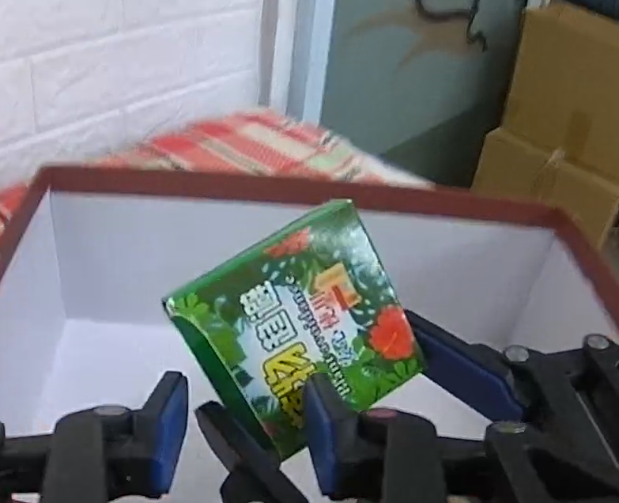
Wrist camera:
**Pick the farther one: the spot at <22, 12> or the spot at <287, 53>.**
the spot at <287, 53>

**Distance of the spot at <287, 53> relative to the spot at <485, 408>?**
58.3 cm

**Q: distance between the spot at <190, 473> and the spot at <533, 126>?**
109.9 cm

